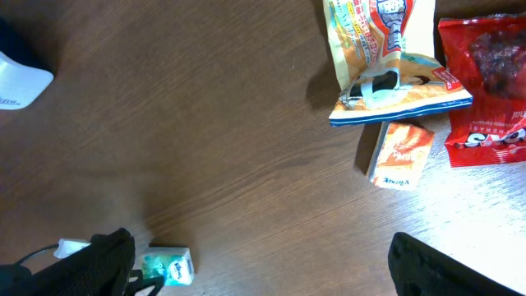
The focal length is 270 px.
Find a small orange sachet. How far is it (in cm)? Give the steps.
Position in the image: (404, 143)
Edge pixels: (390, 187), (410, 125)
Size in the image = sqrt((410 - 390)^2 + (187 - 125)^2) = 65 px
Physical size ≈ 7.5 cm
Distance = focal length * physical size / size in the image = 270 * 7.5 / 65 = 31.2 cm
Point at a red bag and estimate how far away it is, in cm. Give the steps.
Position in the image: (485, 40)
Edge pixels: (482, 17), (490, 163)
Size in the image = sqrt((490 - 482)^2 + (163 - 17)^2) = 146 px
Physical size ≈ 14.9 cm
Distance = focal length * physical size / size in the image = 270 * 14.9 / 146 = 27.6 cm
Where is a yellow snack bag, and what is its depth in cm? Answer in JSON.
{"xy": [397, 85], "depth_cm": 25.2}
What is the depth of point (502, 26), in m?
0.26
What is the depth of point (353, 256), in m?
0.37
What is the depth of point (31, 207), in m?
0.44
